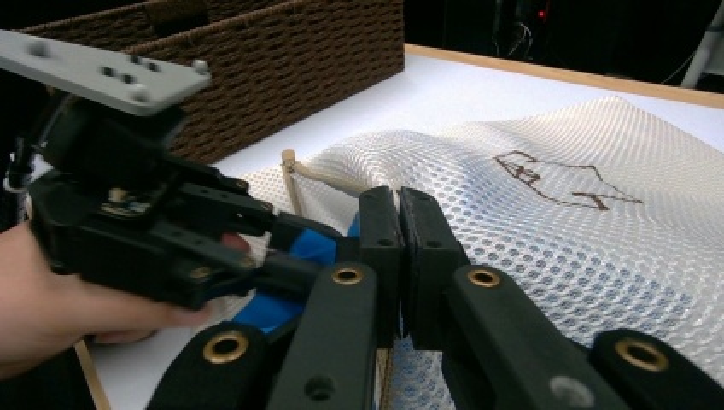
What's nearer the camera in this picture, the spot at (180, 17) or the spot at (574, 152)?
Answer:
spot at (574, 152)
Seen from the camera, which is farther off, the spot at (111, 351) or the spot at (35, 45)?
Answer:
spot at (111, 351)
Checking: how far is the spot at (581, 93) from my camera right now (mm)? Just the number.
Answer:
397
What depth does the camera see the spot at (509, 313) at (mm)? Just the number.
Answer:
61
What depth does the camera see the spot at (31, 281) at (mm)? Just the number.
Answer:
161
